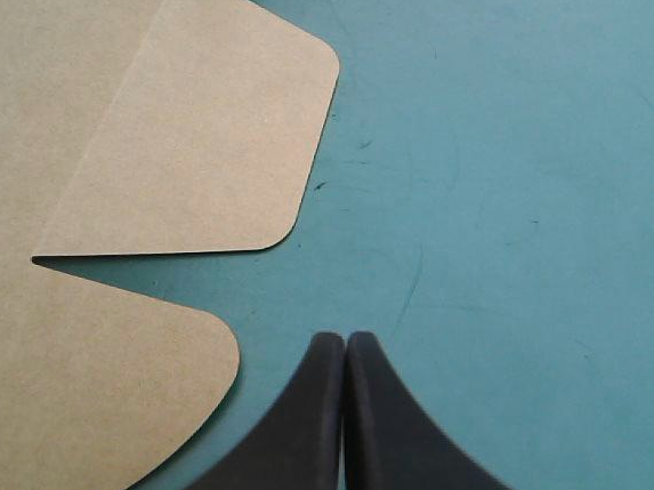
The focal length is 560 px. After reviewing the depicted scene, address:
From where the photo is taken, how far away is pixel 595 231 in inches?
10.22

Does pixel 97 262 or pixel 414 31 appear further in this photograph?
pixel 414 31

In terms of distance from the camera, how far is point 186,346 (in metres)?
0.222

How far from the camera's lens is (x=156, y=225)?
0.795 ft

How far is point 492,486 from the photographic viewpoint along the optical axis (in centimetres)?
6.9

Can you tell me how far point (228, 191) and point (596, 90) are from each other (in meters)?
0.200

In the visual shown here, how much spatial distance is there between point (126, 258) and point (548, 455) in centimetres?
18.4

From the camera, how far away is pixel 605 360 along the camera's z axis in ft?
0.768

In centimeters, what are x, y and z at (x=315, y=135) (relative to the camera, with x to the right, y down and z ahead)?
(-0.5, -5.3, 27.0)

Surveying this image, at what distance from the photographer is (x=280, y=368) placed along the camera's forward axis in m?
0.224

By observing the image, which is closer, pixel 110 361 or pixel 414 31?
pixel 110 361

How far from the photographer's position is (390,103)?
282 millimetres

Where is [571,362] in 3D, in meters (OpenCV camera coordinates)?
(0.100, 0.048, 0.233)

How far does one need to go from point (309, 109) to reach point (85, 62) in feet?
0.365

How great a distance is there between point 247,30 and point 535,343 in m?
0.208

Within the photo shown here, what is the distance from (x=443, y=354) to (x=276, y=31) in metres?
0.184

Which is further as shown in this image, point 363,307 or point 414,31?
point 414,31

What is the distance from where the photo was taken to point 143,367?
218 millimetres

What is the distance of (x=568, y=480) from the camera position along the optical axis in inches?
8.43

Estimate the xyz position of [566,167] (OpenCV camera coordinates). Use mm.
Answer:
(117, -38, 274)

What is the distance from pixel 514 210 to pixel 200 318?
0.488 ft
